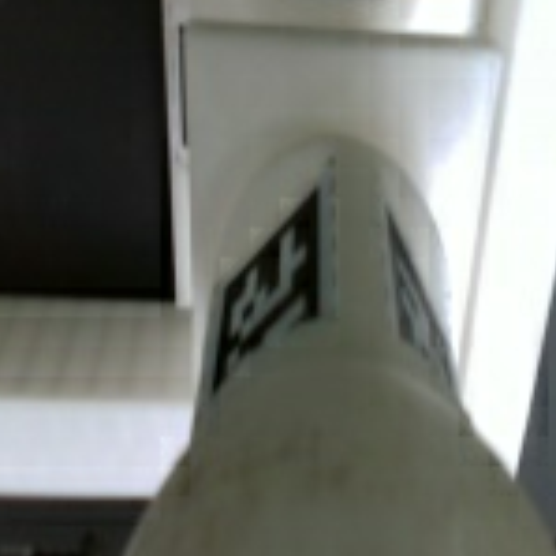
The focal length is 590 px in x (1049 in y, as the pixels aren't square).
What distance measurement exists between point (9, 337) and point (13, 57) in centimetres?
4.6

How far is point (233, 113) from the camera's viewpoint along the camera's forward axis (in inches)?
4.41

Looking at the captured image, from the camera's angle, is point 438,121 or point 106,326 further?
point 106,326

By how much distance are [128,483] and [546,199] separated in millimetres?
126

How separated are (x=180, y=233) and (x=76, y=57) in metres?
0.041

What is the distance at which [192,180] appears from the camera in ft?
0.382

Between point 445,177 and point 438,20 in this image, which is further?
point 438,20

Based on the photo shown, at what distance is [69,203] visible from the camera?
0.183m

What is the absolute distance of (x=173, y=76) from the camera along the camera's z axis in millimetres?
167

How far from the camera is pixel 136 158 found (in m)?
0.179

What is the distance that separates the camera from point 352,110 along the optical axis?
4.37 inches

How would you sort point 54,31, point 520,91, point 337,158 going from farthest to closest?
1. point 54,31
2. point 520,91
3. point 337,158

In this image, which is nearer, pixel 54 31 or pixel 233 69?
pixel 233 69

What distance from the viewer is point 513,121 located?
14.5cm

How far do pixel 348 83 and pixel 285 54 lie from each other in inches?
0.48

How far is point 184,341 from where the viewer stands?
0.184m

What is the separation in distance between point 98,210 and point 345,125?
0.099 m

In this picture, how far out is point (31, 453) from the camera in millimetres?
173

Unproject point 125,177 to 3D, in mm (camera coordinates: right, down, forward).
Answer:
(-47, -17, 180)

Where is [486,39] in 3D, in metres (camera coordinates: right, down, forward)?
(0.056, -0.036, 0.159)

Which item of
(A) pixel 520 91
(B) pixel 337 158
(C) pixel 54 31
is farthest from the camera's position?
(C) pixel 54 31

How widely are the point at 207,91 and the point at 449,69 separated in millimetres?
45

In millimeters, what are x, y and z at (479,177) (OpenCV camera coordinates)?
(39, -11, 114)
